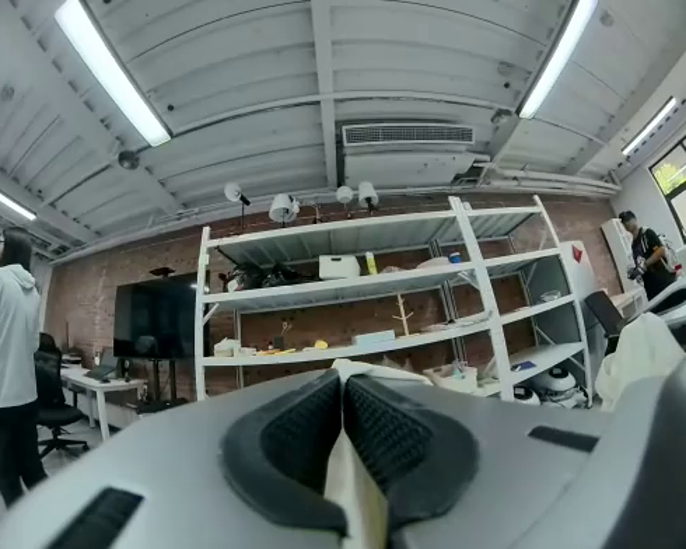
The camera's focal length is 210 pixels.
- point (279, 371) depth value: 1.73 m.
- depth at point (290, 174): 2.16 m.
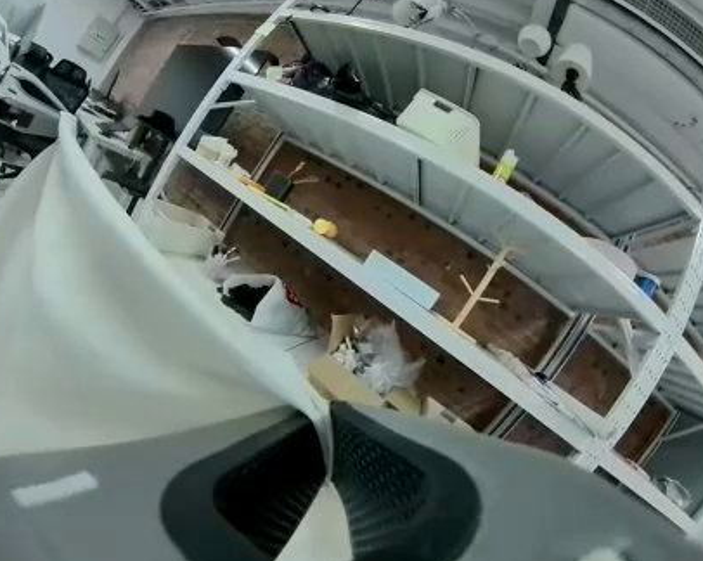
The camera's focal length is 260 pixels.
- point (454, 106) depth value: 0.68 m.
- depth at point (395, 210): 1.36 m.
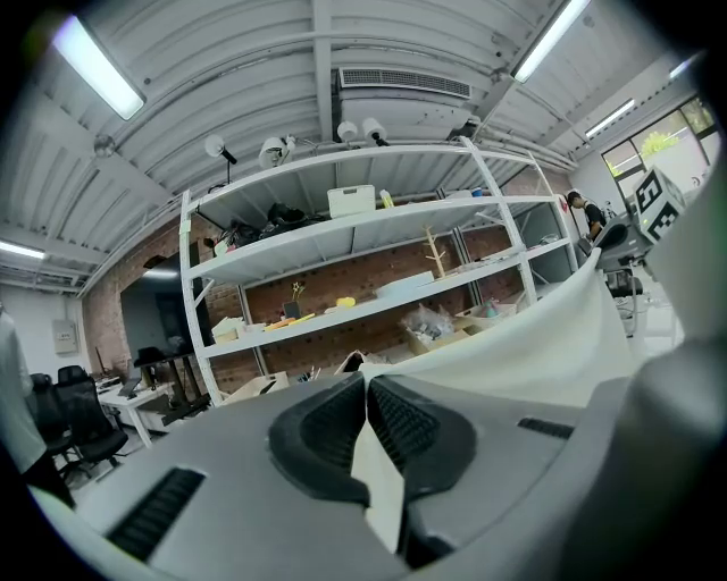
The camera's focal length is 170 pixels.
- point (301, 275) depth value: 1.34 m.
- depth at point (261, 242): 0.71 m.
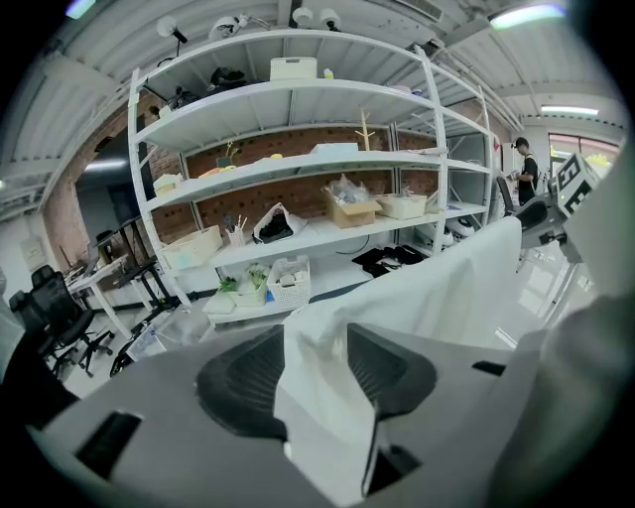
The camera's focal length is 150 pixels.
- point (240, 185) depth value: 1.06 m.
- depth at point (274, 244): 0.81 m.
